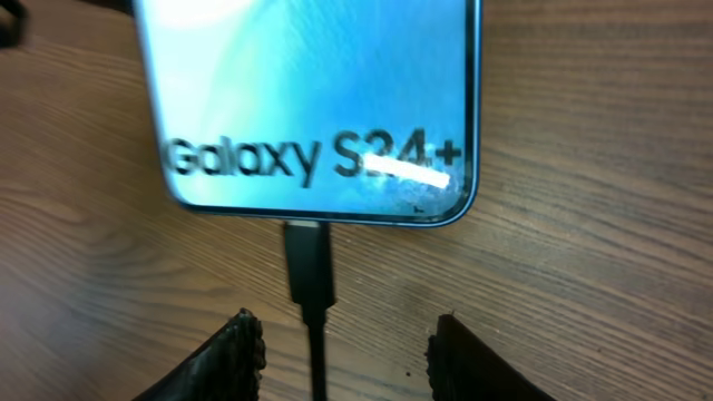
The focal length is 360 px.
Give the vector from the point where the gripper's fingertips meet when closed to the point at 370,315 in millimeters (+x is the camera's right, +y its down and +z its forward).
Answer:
(12, 45, 150)

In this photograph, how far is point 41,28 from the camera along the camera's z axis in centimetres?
42.2

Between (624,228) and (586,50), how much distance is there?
11.8 centimetres

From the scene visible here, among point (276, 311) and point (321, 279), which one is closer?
point (321, 279)

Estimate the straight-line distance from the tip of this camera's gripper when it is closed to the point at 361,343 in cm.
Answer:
16.1

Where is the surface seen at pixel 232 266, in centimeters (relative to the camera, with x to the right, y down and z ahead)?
(-9.5, 5.4, 28.5)

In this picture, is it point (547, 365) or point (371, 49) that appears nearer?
point (371, 49)

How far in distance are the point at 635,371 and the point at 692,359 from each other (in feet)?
0.09

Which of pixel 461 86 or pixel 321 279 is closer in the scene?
pixel 461 86

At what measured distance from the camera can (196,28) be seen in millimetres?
72

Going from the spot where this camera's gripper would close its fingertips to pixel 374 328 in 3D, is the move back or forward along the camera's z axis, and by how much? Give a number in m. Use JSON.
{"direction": "forward", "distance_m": 0.148}

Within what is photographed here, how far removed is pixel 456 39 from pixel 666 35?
0.25 meters

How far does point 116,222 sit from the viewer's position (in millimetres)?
331

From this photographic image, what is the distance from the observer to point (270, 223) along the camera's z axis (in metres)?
0.28

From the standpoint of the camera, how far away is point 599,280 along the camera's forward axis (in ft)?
0.69

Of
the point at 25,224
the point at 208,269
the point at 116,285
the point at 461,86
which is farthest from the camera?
the point at 25,224

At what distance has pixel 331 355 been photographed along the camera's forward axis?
0.25 metres

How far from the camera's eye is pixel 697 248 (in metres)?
0.20

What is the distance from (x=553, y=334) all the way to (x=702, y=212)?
0.350ft

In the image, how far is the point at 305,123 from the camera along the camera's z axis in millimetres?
73

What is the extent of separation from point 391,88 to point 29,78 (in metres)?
0.53

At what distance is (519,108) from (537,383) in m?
0.17

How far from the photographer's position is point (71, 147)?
0.37 metres

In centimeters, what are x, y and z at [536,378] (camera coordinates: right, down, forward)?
(10.7, 10.5, 20.9)

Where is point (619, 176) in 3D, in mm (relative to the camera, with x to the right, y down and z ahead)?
(161, -13, 216)

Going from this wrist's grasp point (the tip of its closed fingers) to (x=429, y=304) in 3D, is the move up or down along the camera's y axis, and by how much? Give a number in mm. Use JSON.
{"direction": "down", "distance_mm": 34}

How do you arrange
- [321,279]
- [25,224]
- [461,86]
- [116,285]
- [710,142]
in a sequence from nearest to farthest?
[461,86] → [321,279] → [710,142] → [116,285] → [25,224]
